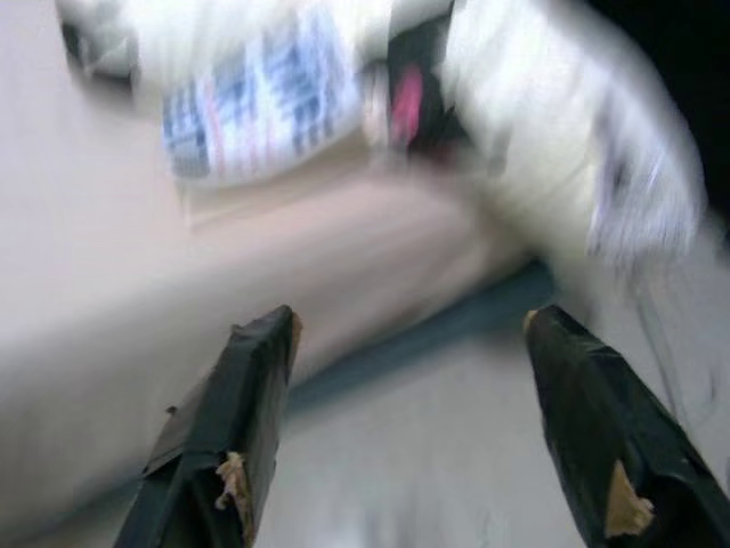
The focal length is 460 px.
**Tell me the distance from the viewpoint to the spot at pixel (x=343, y=61).
[A] 0.49 m [B] 0.34 m [C] 0.24 m**
A

**For the log: distance between the spot at pixel (x=252, y=411) and the spot at pixel (x=562, y=186)?
[A] 0.43 m [B] 0.20 m**
A

**What is the depth separation between the spot at pixel (x=252, y=411) and the spot at pixel (x=396, y=105), the farther of the two?
[A] 0.23 m [B] 0.38 m**
B

**What's the as-the-crow-flies distance from the spot at pixel (x=307, y=295) to the spot at pixel (x=32, y=442)?
[A] 0.29 m [B] 0.60 m**
A

**Who's closer to the camera, the spot at pixel (x=307, y=295) or the spot at pixel (x=99, y=329)?
[A] the spot at pixel (x=99, y=329) [B] the spot at pixel (x=307, y=295)**
A

**What is the distance between the camera and the spot at pixel (x=562, y=186)?
[A] 0.44 m [B] 0.79 m [C] 0.24 m**
A

**Along the viewing direction, how far away is the spot at pixel (x=32, y=442)?
[A] 0.43 m [B] 0.86 m [C] 0.22 m [D] 0.11 m**
A

**Measure the straight-line distance from the spot at pixel (x=99, y=329) to the spot at pixel (x=396, y=105).
[A] 0.34 m [B] 0.66 m**
A

